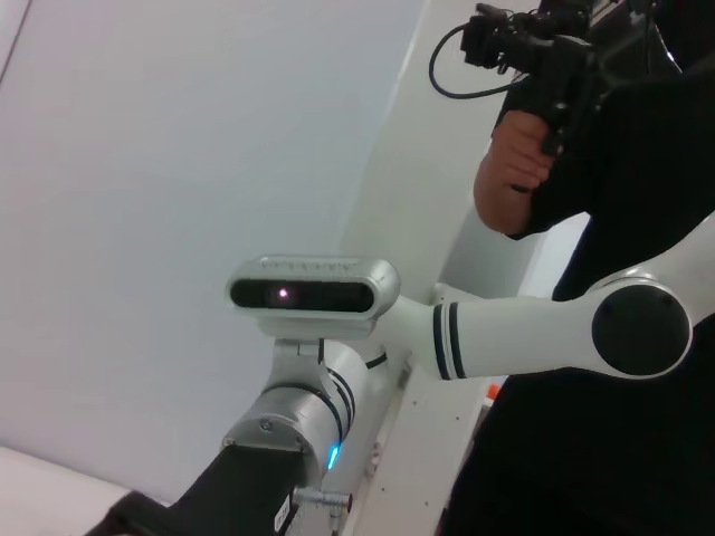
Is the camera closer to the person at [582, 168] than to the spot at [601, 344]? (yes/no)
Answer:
no
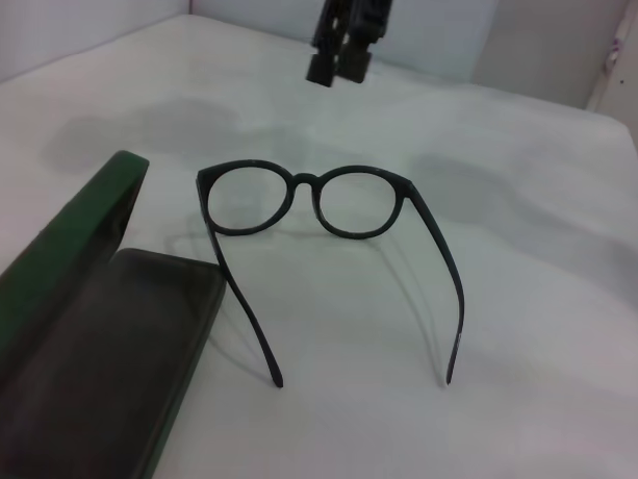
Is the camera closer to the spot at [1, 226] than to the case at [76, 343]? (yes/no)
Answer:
no
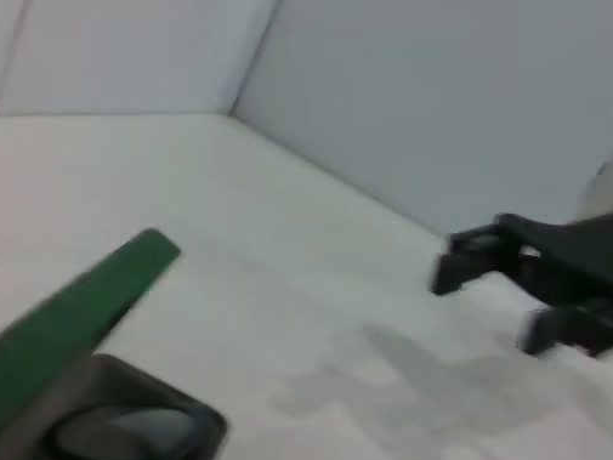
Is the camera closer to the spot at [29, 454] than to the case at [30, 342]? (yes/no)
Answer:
no
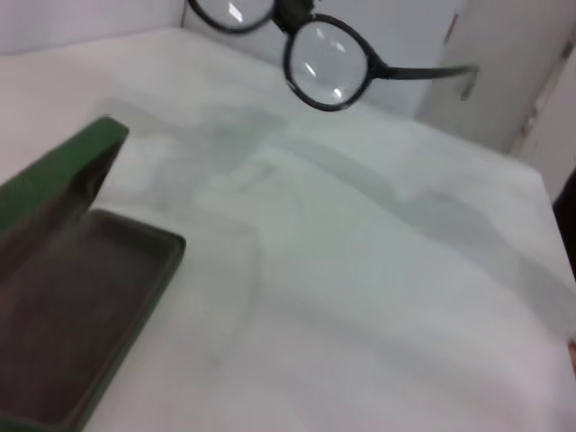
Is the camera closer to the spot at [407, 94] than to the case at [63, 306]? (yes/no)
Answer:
no
